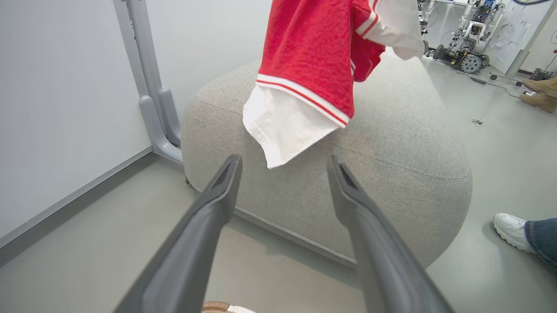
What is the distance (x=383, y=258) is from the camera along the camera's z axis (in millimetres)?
61

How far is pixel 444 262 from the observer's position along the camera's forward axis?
546 mm

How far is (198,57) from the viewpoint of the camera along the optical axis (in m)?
0.730

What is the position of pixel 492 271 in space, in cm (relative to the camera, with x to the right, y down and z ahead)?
(57.4, 33.2, 53.6)

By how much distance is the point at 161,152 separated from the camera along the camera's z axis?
0.662 metres

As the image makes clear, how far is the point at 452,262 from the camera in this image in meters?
0.549

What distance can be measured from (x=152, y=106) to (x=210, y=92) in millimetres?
299

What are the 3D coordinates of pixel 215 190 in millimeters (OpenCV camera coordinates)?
(-24, 15, 80)

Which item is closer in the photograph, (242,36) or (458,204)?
(458,204)

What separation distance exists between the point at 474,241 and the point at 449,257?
133 millimetres

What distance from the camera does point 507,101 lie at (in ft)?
6.465

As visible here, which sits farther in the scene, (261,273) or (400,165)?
(261,273)

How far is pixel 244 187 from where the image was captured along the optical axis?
1.374 ft

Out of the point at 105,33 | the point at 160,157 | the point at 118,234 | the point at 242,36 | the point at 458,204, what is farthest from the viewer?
the point at 242,36

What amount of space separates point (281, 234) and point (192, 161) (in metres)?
0.253

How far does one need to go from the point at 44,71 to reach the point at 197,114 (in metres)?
0.304

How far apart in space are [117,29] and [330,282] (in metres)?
0.763

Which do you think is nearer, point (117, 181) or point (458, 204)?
point (458, 204)

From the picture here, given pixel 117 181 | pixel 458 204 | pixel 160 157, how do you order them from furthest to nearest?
1. pixel 160 157
2. pixel 117 181
3. pixel 458 204

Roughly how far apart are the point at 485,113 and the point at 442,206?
1.909 m

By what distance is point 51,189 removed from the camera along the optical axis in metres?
0.448

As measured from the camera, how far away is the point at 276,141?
0.980 feet

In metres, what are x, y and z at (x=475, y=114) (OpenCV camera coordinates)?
(1.476, -0.258, 1.548)
